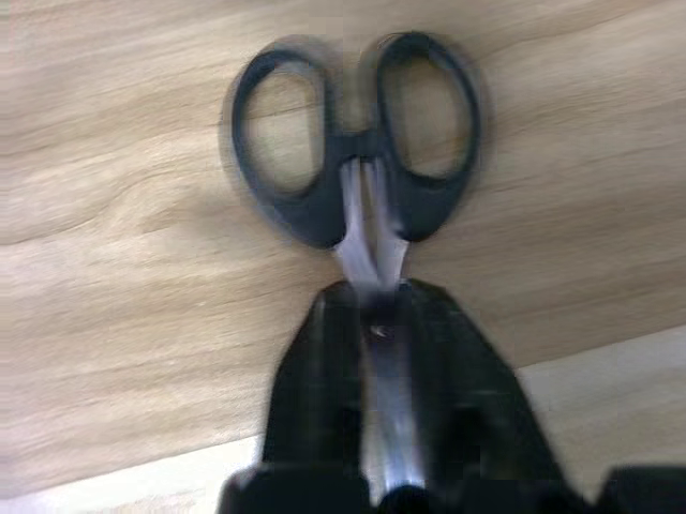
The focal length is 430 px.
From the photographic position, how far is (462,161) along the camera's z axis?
0.353 ft

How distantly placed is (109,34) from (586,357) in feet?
0.511

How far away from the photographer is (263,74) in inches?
4.41

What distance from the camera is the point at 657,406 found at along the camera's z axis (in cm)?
10.8

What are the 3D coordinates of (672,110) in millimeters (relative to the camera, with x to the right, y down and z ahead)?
(87, -39, 109)

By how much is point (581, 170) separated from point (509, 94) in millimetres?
27

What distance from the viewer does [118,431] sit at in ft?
0.366

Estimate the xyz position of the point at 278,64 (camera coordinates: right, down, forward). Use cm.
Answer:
(-1.7, -5.1, 11.1)

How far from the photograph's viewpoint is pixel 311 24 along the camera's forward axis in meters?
0.112

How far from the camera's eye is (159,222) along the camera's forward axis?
11.2cm

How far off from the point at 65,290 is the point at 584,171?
5.57 inches

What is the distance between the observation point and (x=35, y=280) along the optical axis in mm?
113

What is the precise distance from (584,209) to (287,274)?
0.079m

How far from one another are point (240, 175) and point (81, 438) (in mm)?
83

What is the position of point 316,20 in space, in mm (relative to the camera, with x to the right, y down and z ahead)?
(-7, -64, 112)

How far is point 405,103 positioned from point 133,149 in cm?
7.4

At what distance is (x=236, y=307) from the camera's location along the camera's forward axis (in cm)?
11.2

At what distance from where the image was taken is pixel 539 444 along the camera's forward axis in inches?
2.48
